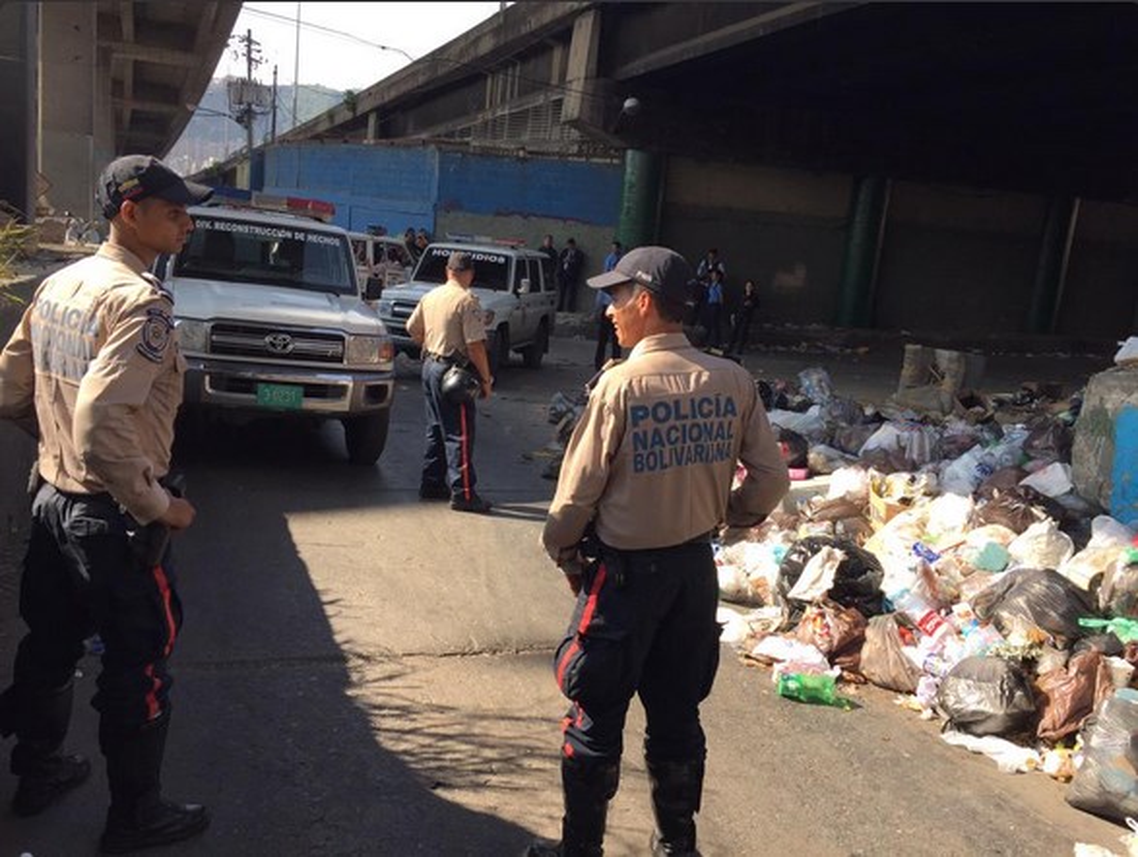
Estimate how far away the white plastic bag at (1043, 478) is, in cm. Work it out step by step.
Edges: (1021, 485), (1067, 464)
Real size ≈ 36.6 cm
Size in the image = √((1067 - 1021)² + (485 - 464)²) = 51 px
Focal length ≈ 1050 px
Depth = focal length × real size / size in the image = 1050 × 36.6 / 51 = 753.5 cm
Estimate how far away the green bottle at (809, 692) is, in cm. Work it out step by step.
Edges: (776, 691), (849, 700)
Real size ≈ 35.5 cm
Size in the image = √((849 - 776)² + (700 - 691)²) = 74 px
Depth = focal length × real size / size in the image = 1050 × 35.5 / 74 = 503.7 cm
